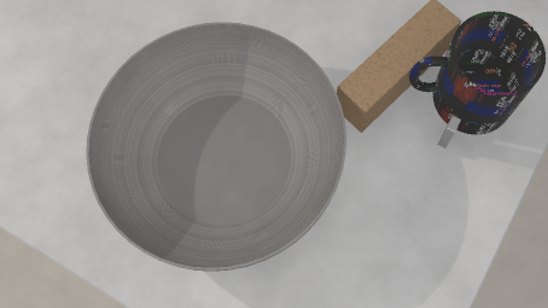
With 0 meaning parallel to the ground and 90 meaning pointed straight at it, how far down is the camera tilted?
73°.
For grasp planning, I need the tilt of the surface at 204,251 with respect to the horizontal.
43°.
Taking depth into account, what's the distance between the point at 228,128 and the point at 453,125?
23.2 centimetres.
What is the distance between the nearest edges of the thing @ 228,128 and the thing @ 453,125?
10.1 centimetres.
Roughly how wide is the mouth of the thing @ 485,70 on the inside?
8.0 centimetres.
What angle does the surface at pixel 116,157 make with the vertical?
43°.
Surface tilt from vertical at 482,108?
0°.
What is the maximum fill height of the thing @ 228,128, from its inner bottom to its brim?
6.5 centimetres.
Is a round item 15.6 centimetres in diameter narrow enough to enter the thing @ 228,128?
Yes.
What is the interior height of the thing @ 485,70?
10.6 centimetres.
